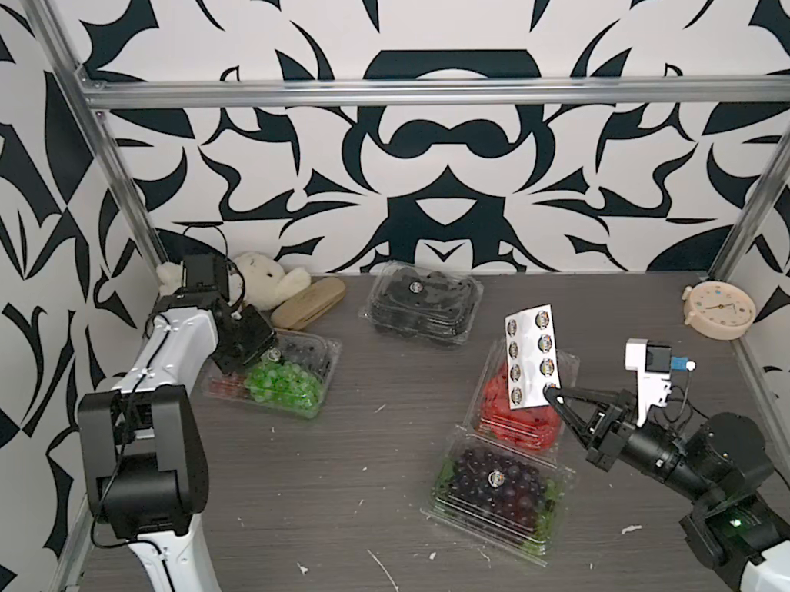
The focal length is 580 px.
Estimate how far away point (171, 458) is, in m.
0.527
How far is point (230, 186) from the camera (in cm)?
110.2
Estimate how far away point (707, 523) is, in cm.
58.7
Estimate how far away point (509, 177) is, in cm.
109.7
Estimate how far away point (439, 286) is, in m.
1.107
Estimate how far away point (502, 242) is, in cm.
121.4
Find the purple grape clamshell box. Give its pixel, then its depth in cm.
(513, 500), 84.2 cm
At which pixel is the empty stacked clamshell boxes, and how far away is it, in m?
(408, 295), 1.090 m
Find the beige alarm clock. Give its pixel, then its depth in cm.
(714, 310), 113.9 cm
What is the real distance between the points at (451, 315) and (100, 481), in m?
0.650
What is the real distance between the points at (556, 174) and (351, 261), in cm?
45.5
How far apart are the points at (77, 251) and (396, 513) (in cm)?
67.4
